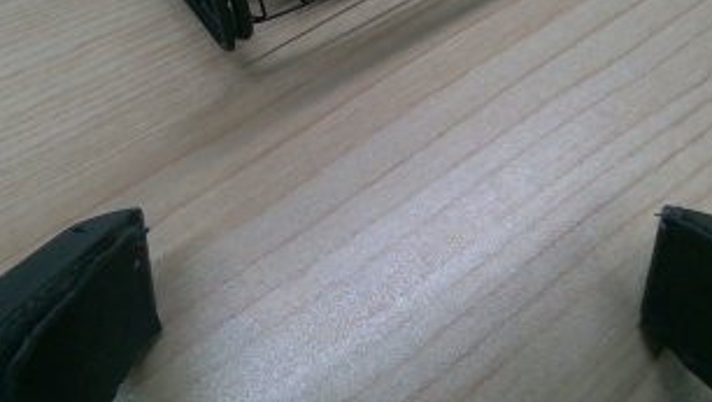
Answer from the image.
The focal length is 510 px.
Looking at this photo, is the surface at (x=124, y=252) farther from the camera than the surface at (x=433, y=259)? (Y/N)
N
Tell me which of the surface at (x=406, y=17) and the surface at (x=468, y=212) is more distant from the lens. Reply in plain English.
Measured from the camera, the farther of the surface at (x=406, y=17) and the surface at (x=468, y=212) is the surface at (x=406, y=17).
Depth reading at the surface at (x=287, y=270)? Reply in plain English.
The camera is separated from the surface at (x=287, y=270) by 0.103 m.
